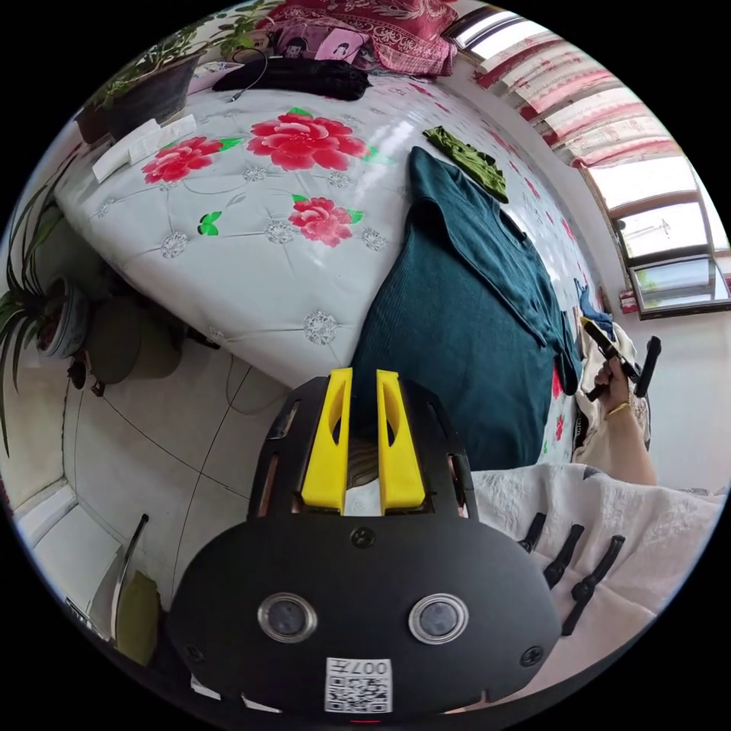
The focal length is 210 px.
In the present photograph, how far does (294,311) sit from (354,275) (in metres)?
0.08

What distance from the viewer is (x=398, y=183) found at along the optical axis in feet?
0.87

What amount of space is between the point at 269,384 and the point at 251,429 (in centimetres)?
22.1

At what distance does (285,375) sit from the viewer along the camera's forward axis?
212 millimetres

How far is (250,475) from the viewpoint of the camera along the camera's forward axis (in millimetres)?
827

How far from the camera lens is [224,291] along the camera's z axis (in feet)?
0.55

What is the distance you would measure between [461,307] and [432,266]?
7.2 centimetres

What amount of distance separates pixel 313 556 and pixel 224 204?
0.30 metres

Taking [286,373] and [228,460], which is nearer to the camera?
[286,373]

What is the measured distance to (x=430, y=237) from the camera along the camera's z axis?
274 mm

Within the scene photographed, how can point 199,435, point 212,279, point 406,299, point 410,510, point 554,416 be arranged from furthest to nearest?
point 199,435
point 554,416
point 406,299
point 212,279
point 410,510

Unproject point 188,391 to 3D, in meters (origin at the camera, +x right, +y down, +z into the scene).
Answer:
(-0.823, 0.089, 0.769)

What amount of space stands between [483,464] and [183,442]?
1.14m

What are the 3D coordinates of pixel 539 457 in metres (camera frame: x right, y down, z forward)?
(0.412, 0.207, 0.391)

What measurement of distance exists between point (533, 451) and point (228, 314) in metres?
0.57

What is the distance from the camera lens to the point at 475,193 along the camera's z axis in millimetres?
338

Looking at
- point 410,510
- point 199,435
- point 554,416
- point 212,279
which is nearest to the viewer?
point 410,510

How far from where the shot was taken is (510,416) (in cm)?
31.9

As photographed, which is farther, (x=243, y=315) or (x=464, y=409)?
(x=464, y=409)

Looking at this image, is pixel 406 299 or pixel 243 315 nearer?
pixel 243 315

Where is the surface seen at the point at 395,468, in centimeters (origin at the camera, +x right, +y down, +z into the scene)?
(1.0, 3.4, 7.1)

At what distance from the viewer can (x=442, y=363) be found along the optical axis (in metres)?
0.26

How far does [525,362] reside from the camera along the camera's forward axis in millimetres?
359
